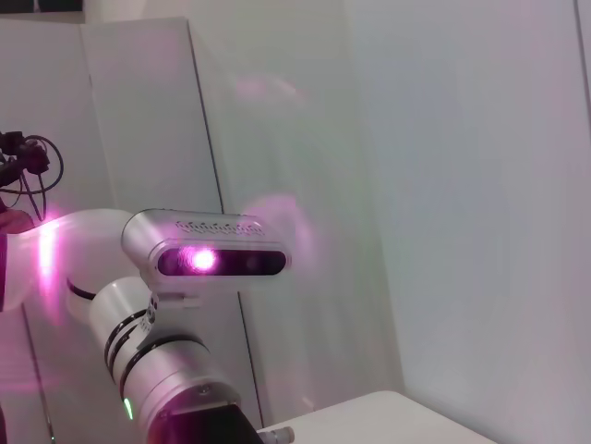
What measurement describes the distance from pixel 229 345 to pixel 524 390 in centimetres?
158.3

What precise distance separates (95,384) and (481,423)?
1.607 m

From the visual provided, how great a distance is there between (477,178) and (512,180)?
5.4cm

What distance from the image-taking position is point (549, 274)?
602 mm

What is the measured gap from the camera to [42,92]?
6.215ft

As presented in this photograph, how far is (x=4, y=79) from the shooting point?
1.861m

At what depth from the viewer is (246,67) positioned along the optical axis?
5.340 ft

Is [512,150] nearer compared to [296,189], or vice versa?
[512,150]

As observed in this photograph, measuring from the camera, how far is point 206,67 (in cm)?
193.0

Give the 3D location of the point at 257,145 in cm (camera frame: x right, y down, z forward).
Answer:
(-13.2, -23.1, 165.7)

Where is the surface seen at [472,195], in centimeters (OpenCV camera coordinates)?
(20.9, -3.4, 68.7)

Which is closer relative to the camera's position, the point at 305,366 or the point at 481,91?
the point at 481,91

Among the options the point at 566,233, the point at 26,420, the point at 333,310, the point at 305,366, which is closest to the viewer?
the point at 566,233

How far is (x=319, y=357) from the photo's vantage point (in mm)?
1541

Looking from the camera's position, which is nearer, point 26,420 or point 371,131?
point 371,131

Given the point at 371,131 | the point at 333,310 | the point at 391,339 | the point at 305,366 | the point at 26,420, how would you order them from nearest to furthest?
the point at 371,131 → the point at 391,339 → the point at 333,310 → the point at 305,366 → the point at 26,420

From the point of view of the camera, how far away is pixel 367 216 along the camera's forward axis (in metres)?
1.184

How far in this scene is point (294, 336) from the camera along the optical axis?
66.26 inches

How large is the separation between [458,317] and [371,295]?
47.5cm

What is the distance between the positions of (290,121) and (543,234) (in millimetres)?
925

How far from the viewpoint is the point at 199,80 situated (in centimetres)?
203.2

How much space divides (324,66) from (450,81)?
23.55 inches

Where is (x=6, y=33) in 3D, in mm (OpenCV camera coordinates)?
(-973, -625, 1860)
